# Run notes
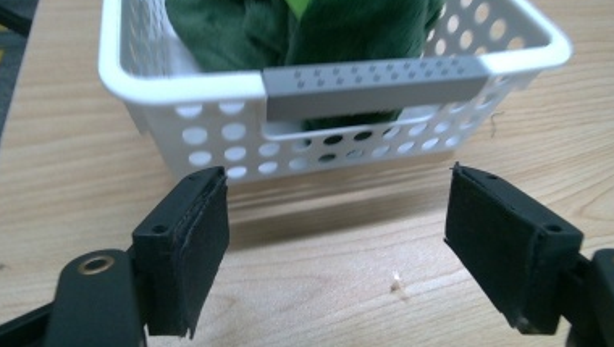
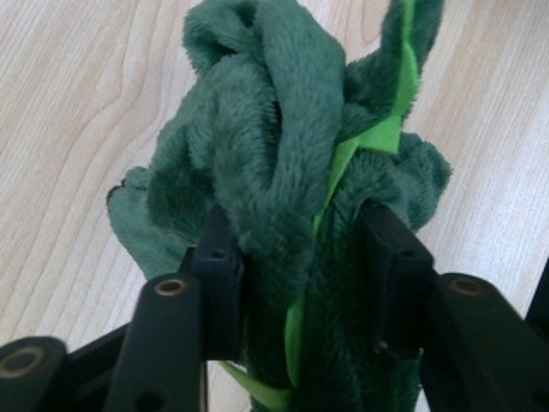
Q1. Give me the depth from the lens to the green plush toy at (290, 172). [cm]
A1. I'd estimate 8.1 cm.

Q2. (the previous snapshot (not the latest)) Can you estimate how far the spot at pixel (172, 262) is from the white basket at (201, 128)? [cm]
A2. roughly 6.5 cm

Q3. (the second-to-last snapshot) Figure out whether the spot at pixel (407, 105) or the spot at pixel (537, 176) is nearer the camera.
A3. The spot at pixel (407, 105) is the nearer one.

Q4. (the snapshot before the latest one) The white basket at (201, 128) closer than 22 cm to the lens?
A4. yep

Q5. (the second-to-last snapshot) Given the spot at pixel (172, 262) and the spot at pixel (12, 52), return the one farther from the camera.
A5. The farther one is the spot at pixel (12, 52).

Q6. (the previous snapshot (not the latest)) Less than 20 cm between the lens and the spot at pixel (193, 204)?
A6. yep

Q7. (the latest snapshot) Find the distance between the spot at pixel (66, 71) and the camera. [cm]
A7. Close to 20.7 cm.

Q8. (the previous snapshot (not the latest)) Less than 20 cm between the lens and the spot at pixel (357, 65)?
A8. yep

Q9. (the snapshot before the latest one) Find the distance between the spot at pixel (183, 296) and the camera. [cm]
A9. About 7.0 cm from the camera.

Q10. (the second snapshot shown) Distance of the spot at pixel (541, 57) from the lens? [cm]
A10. The depth is 21.1 cm.

